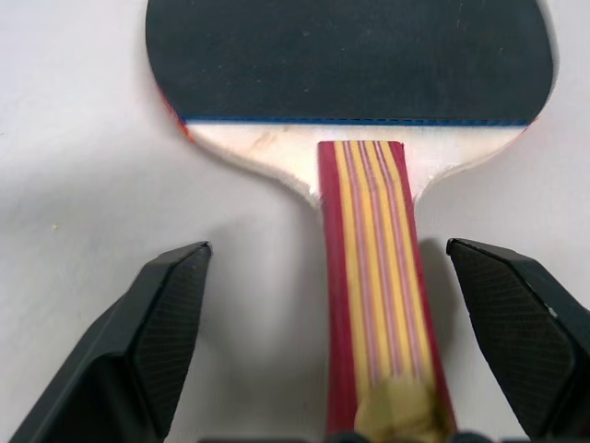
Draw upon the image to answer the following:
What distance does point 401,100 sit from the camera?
124mm

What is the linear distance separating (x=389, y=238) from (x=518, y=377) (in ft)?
0.132

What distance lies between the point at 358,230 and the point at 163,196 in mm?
63

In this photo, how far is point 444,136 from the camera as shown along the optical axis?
120 mm

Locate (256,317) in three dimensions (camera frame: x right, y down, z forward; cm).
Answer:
(-0.9, 2.7, 10.2)

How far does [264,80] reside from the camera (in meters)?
0.122

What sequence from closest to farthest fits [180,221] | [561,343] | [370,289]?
[561,343] < [370,289] < [180,221]

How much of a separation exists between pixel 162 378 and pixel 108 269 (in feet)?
0.161

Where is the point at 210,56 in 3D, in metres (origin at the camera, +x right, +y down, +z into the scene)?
(-0.027, -0.057, 0.124)

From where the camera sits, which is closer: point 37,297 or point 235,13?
point 37,297

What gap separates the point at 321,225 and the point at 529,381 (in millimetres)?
66

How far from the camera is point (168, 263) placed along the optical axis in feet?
0.256

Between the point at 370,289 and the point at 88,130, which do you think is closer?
the point at 370,289

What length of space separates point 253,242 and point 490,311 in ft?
0.215

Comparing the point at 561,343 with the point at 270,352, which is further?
the point at 270,352

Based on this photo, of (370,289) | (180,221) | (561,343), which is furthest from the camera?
(180,221)

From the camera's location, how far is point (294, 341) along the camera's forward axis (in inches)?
3.97

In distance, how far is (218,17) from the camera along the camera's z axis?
131 millimetres

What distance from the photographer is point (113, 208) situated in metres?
0.113

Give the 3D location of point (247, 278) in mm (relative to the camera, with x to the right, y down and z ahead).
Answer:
(-12, 16, 106)

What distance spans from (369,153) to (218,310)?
6.4 centimetres

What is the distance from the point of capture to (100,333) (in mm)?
62

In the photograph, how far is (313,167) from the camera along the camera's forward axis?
0.111m
